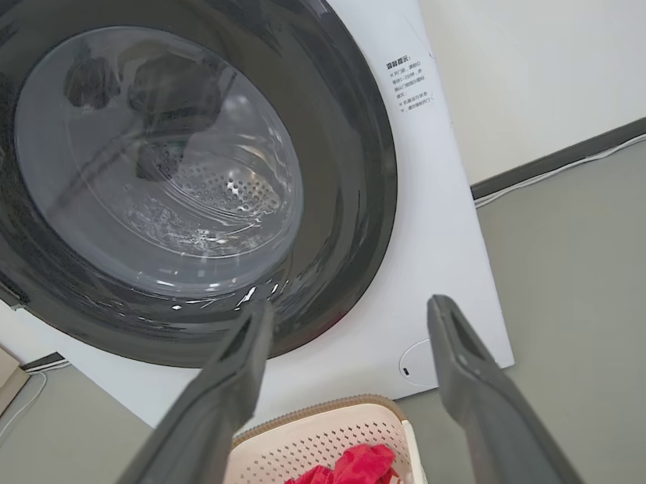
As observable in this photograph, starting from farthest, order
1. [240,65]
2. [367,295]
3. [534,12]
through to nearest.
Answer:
1. [534,12]
2. [367,295]
3. [240,65]

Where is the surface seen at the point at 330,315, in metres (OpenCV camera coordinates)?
(0.008, 0.083, 0.433)

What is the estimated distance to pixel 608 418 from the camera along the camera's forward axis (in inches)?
16.69

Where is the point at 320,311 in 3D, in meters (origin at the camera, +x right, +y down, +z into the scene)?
(-0.002, 0.079, 0.433)

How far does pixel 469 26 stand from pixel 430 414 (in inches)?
23.77

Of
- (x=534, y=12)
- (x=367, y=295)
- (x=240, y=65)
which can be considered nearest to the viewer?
(x=240, y=65)

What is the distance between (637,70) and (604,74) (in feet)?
0.185

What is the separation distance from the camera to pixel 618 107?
0.661 meters

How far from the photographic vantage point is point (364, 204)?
36.6cm

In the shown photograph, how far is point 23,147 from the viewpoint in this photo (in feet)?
1.322

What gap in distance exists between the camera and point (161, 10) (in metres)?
0.303

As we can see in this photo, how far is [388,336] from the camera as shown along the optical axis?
47.2cm

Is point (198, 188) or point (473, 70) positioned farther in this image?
point (473, 70)

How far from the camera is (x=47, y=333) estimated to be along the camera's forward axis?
52.7cm

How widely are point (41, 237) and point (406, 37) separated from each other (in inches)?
17.67

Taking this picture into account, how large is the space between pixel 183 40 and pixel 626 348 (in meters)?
0.621

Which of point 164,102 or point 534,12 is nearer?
point 164,102

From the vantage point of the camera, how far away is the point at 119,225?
1.567 feet

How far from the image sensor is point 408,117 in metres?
0.336

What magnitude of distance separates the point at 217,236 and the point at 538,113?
0.605m

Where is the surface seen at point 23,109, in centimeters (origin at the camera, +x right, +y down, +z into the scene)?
(-29.0, -12.8, 37.8)

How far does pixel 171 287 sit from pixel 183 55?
0.903 ft

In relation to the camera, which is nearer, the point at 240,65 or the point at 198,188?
the point at 240,65
